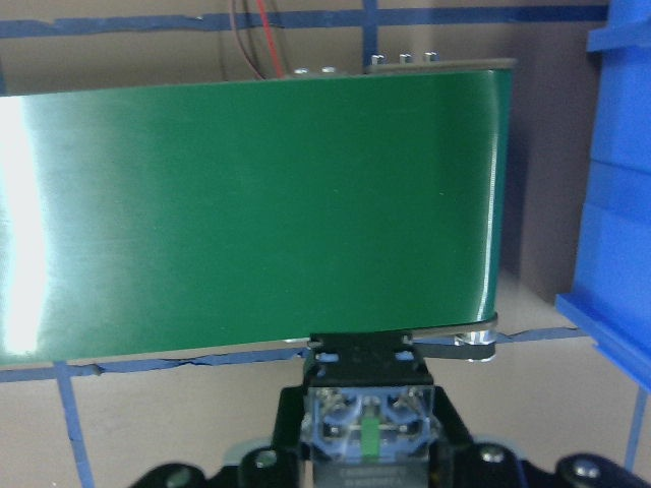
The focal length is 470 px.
What depth would a depth sensor at the camera report for point <622, 108>? Give it in mm. A rough figure will do.
Answer:
305
Estimate how far from the lens point <40, 70> is. Give it in mm. A rough figure will do.
Answer:
296
What is the depth value of point <12, 207>? Give it in mm. A rough figure will do.
Answer:
252
From where the camera is, is point <488, 191> the more distant one compared to point <154, 386>?
Answer:
No
the depth at point <591, 88>? Give it in mm. A rough figure will do.
Answer:
328
What's the z-distance of point <545, 435> from the camera? Give it in mm. A rough figure will do.
Answer:
416
How far are point <488, 191> and point <591, 88> from each other? Give it in mm. A rough figure will do.
Answer:
130
